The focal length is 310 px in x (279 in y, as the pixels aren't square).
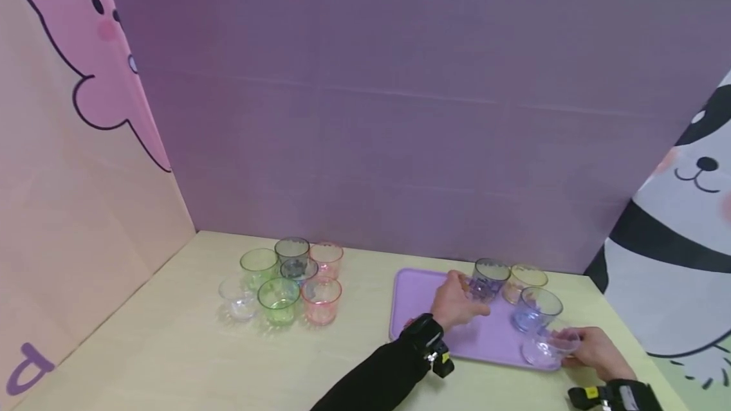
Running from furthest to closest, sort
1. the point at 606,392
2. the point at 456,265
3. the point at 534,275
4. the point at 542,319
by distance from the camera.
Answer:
the point at 456,265, the point at 534,275, the point at 542,319, the point at 606,392

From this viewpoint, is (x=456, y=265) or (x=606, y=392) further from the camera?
(x=456, y=265)

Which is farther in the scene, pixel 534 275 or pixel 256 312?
pixel 534 275

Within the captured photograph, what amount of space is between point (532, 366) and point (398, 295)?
0.272 m

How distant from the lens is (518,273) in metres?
0.641

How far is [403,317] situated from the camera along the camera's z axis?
583mm

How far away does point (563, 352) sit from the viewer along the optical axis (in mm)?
491

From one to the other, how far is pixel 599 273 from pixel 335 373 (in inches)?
26.28

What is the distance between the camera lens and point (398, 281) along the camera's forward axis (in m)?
0.666

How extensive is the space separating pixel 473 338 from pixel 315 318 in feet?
0.983

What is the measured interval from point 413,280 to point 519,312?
217mm

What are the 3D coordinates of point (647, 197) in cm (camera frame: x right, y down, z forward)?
(56.3, -1.8, 60.7)

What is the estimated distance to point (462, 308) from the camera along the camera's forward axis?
49.9 cm

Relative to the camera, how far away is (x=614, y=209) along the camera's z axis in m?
0.690

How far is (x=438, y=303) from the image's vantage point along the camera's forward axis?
1.652 ft

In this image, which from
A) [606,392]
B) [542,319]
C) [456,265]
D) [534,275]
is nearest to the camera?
[606,392]

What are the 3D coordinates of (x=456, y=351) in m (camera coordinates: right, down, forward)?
(0.163, 0.290, 0.537)

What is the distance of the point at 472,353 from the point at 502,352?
0.193 feet

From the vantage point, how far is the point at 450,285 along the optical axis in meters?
0.544

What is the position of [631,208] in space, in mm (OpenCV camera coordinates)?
(566, 8, 647)

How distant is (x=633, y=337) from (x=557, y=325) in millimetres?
202

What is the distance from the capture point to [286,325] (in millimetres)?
562

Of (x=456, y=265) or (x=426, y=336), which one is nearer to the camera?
(x=426, y=336)
